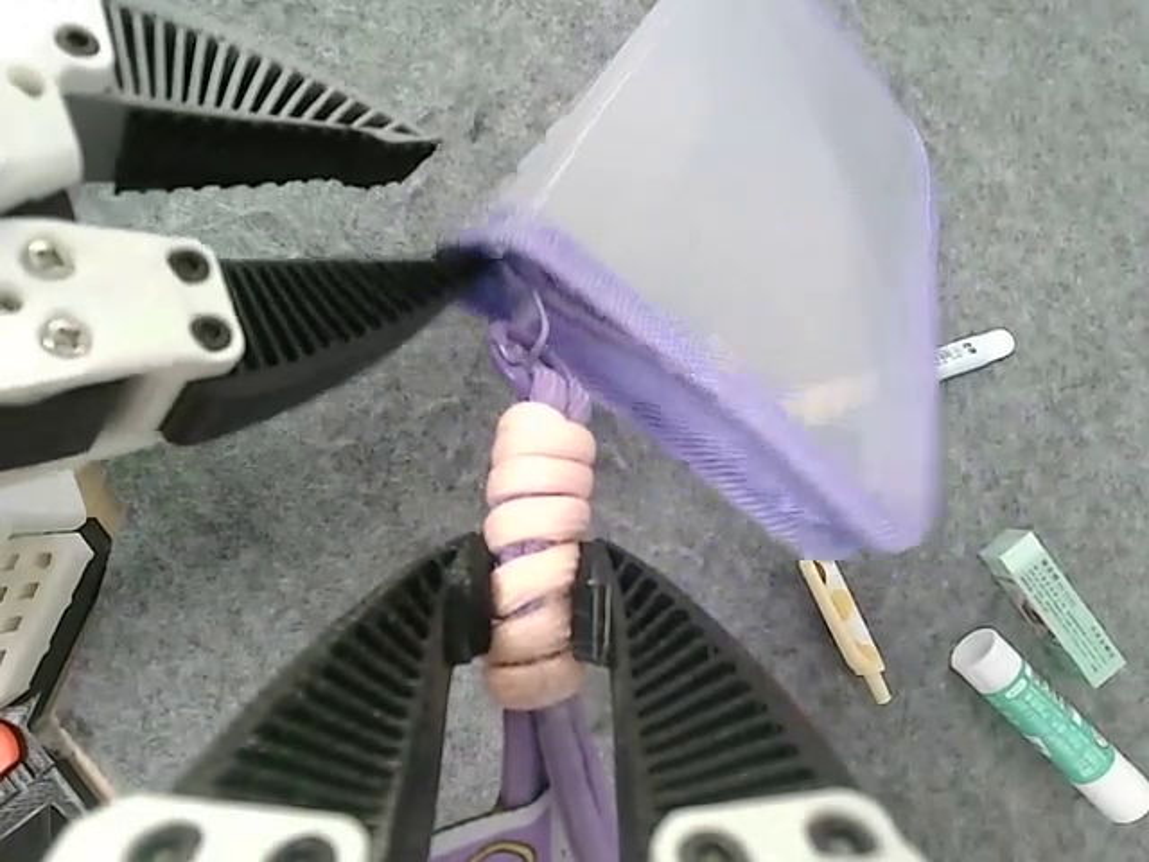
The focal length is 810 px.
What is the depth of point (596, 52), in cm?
30.8
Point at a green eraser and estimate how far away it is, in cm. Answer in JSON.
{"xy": [1051, 604], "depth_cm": 29.2}
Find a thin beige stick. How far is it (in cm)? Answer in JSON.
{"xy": [846, 629], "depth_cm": 28.6}
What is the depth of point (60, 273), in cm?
10.0
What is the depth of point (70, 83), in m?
0.112
